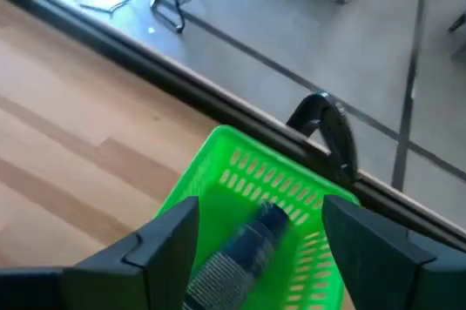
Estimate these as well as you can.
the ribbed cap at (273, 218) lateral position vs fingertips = 14mm right
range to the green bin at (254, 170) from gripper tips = 92mm
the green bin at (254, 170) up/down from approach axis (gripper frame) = 24mm down
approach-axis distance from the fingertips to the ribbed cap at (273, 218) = 74mm
